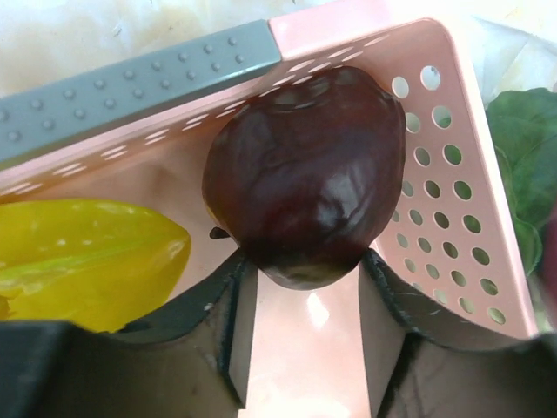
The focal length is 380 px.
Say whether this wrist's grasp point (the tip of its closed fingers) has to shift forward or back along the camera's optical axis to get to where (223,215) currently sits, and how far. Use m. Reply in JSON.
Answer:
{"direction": "back", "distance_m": 0.026}

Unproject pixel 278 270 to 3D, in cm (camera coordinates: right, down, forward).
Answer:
(0.0, 2.0, 12.3)

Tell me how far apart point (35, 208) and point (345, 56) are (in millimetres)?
105

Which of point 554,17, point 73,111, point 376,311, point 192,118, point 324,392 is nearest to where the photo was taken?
point 73,111

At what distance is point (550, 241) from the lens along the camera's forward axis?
13.6 centimetres

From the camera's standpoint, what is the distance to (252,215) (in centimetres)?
11.5

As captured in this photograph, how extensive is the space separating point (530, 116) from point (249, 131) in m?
0.133

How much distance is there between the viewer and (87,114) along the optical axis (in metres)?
0.082

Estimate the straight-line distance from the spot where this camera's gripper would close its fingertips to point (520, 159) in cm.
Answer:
10.0

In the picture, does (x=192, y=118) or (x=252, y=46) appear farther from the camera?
(x=192, y=118)

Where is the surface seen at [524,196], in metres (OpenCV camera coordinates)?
(0.101, -0.005, 0.146)

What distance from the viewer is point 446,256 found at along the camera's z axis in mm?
165

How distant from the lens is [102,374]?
4.5 cm

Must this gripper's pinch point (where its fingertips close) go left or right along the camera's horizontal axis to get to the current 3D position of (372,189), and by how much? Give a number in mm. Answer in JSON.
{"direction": "right", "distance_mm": 18}

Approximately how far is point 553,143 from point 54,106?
0.562ft

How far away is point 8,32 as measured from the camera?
0.474 ft

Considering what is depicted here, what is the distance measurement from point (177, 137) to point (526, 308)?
158 mm

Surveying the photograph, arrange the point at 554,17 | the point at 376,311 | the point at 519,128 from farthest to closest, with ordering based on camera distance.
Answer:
the point at 554,17
the point at 519,128
the point at 376,311

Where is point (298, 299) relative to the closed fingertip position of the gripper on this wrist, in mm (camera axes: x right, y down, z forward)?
(0, 28, 47)

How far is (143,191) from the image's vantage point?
0.164 metres

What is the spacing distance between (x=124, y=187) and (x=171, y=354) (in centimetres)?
11.9

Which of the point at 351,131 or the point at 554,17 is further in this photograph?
the point at 554,17

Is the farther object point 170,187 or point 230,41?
point 170,187

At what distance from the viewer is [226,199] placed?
11.9 cm

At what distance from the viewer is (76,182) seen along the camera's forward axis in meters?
0.155

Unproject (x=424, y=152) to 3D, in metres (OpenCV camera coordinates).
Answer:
(0.060, -0.023, 0.149)

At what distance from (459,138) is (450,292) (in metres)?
0.080
